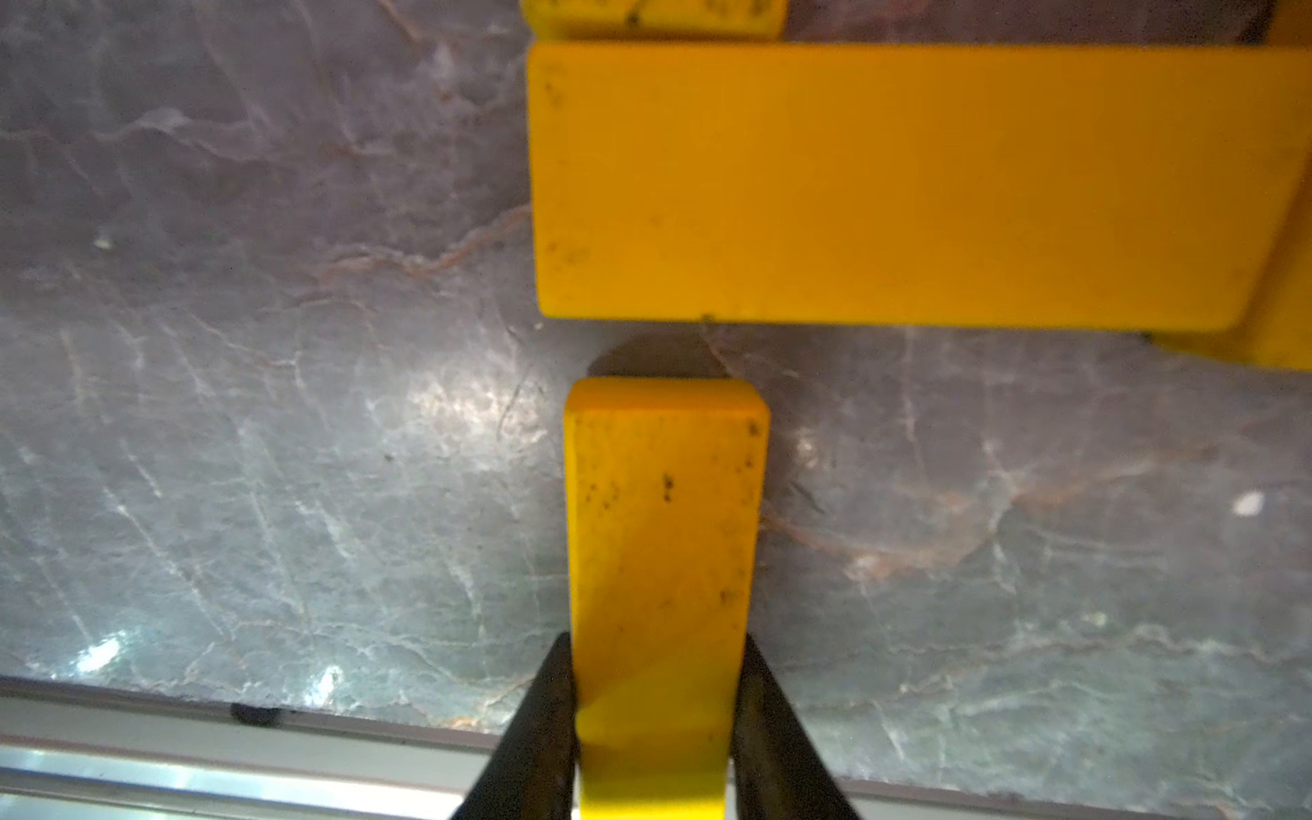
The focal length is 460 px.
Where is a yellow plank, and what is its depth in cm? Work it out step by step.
Position in the image: (672, 599)
Edges: (570, 598), (748, 598)
Apparent size = 748 - 570 = 178 px
Physical size ≈ 2.7 cm
Depth = focal length · physical size / apparent size = 460 · 2.7 / 178 = 7.0 cm
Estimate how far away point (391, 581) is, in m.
0.094
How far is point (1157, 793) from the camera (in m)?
0.105
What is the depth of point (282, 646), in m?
0.101
